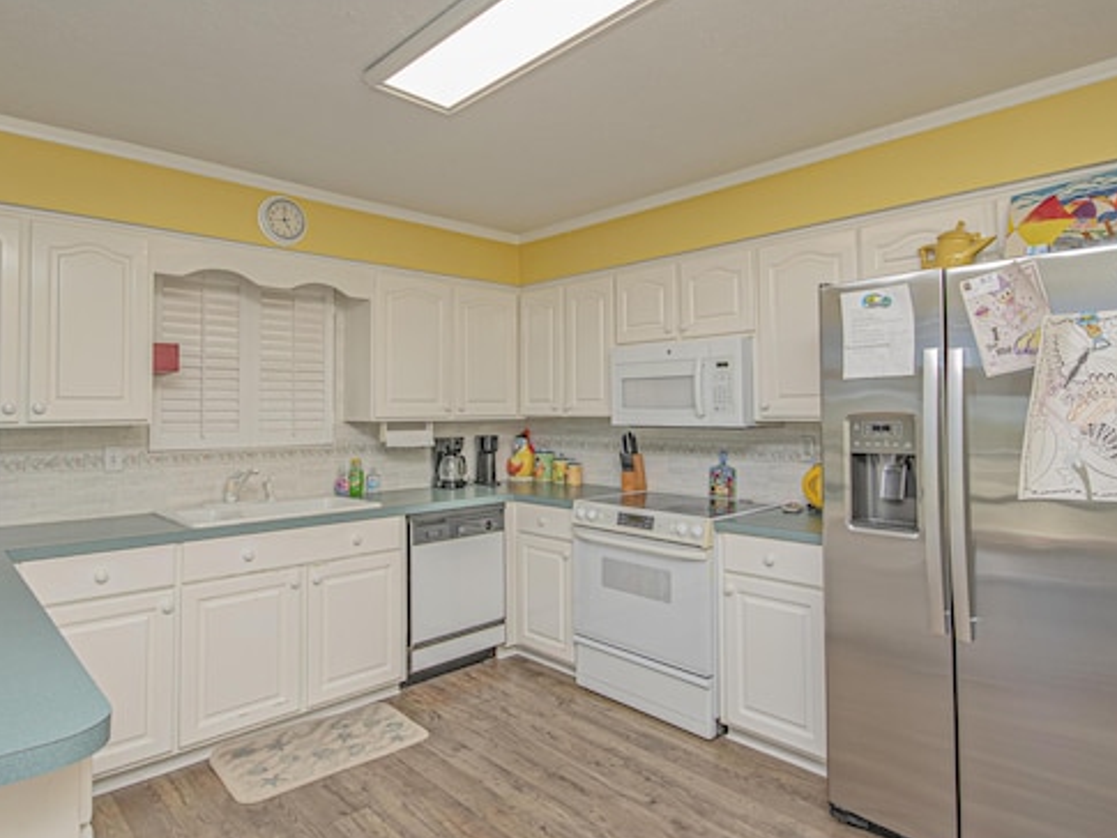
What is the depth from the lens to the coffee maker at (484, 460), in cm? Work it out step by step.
Edge pixels: (486, 434), (485, 485)
Physical size parallel to the image plane ≈ 31.5 cm
Size in the image = √((486 - 485)² + (485 - 434)²) = 51 px
Focal length ≈ 690 px
Distance = focal length × physical size / size in the image = 690 × 31.5 / 51 = 426.2 cm
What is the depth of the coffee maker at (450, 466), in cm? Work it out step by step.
Edge pixels: (450, 436), (450, 489)
Physical size parallel to the image plane ≈ 31.4 cm
Size in the image = 489 - 436 = 53 px
Distance = focal length × physical size / size in the image = 690 × 31.4 / 53 = 408.8 cm
